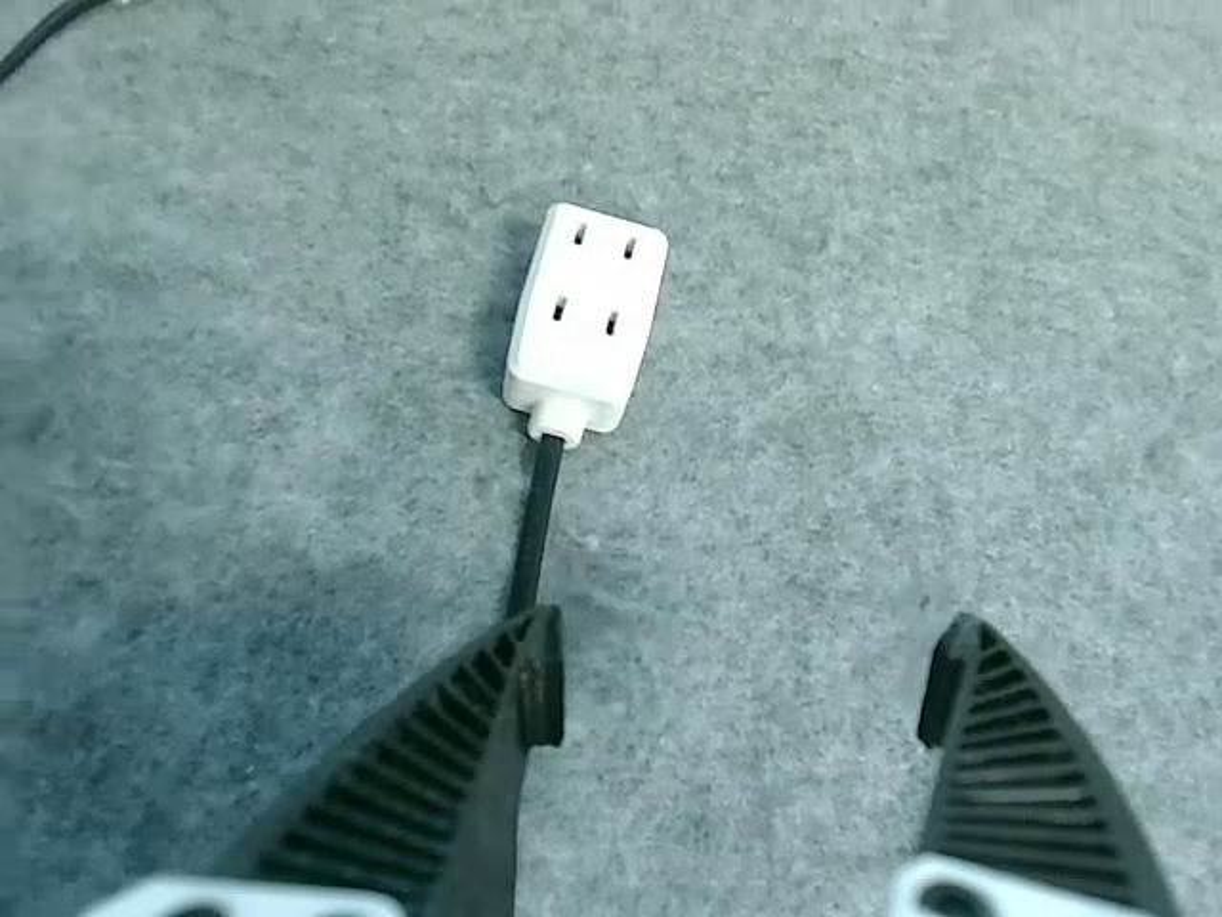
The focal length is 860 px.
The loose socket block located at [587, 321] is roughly 3.1 centimeters across.
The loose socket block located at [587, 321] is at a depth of 19.5 centimeters.
